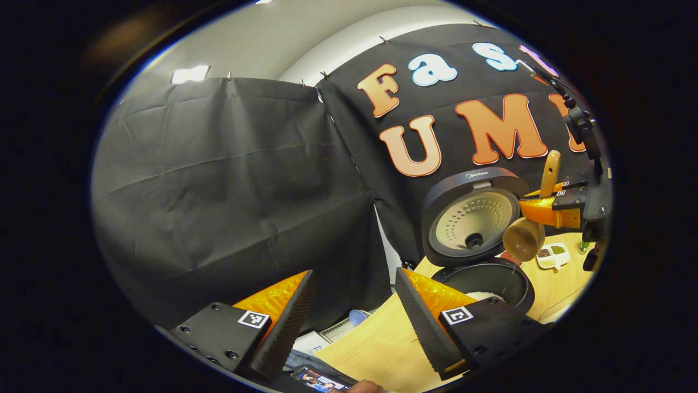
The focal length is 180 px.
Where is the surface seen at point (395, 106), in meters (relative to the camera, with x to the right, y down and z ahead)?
(0.233, -0.534, 0.752)

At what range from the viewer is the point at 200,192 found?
42.3cm

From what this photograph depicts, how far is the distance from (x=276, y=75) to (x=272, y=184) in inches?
78.73

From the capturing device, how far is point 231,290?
0.42 metres

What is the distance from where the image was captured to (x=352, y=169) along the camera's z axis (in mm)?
1090

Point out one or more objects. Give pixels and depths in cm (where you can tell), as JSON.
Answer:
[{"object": "wooden spoon", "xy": [531, 224]}, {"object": "small dish", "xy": [552, 255]}, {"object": "table", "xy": [376, 343]}, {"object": "rice cooker", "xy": [480, 239], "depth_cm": 29.7}]

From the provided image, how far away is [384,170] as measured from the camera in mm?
1003

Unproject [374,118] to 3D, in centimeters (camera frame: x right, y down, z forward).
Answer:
(14.0, -50.5, 87.2)

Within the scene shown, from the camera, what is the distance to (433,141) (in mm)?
685

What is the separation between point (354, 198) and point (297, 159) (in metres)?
0.42

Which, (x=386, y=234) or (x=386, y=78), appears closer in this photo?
(x=386, y=78)

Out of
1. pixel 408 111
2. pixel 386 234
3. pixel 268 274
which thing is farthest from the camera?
pixel 386 234

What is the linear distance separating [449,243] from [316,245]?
1.889 feet

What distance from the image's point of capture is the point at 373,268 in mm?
1193

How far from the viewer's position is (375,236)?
1220 mm

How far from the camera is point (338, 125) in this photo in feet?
3.37

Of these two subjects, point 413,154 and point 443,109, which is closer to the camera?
point 443,109

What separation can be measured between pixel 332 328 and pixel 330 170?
1.57m
